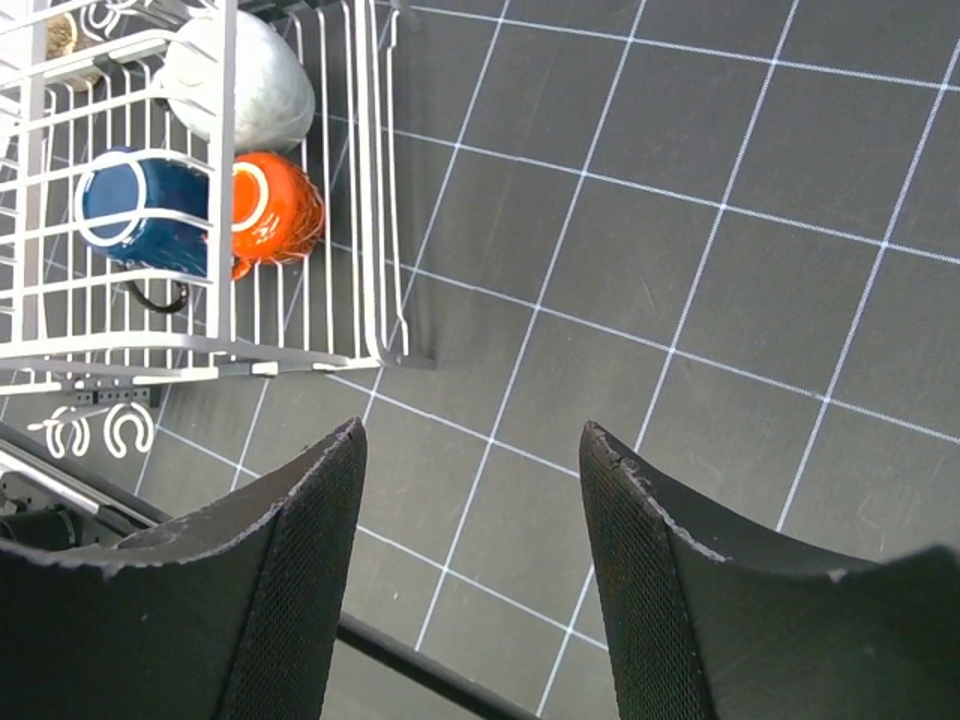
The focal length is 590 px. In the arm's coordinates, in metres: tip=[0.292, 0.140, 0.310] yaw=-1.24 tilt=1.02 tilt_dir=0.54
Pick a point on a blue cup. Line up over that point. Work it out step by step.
Blue cup: pixel (122, 186)
Going straight down, the gripper lands at: (607, 427)
Error right in the picture ≈ -0.327 m
Error up in the picture ≈ 0.171 m
Picture right, in the arm's axes = (cos(yaw), sin(yaw)) = (cos(-1.24), sin(-1.24)) = (0.325, -0.946)
Picture up, in the arm's axes = (-sin(yaw), cos(yaw)) = (0.946, 0.325)
Move = error right · picture right + error up · picture up = -0.327 · (0.325, -0.946) + 0.171 · (0.946, 0.325) = (0.055, 0.365) m
Goal = tip + move = (0.292, 0.140) + (0.055, 0.365) = (0.347, 0.505) m
Length of the move = √(0.055² + 0.365²) = 0.369 m
Lined up before the move (within 0.02 m)? 0.369 ≥ 0.02, so no
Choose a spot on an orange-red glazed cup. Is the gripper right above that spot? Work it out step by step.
Orange-red glazed cup: pixel (278, 206)
Going straight down, the gripper lands at: (607, 427)
Error right in the picture ≈ -0.219 m
Error up in the picture ≈ 0.157 m
Picture right, in the arm's axes = (cos(yaw), sin(yaw)) = (cos(-1.24), sin(-1.24)) = (0.325, -0.946)
Picture up, in the arm's axes = (-sin(yaw), cos(yaw)) = (0.946, 0.325)
Move = error right · picture right + error up · picture up = -0.219 · (0.325, -0.946) + 0.157 · (0.946, 0.325) = (0.077, 0.258) m
Goal = tip + move = (0.292, 0.140) + (0.077, 0.258) = (0.369, 0.398) m
Length of the move = √(0.077² + 0.258²) = 0.269 m
Lined up (within 0.02 m)? 0.269 ≥ 0.02, so no
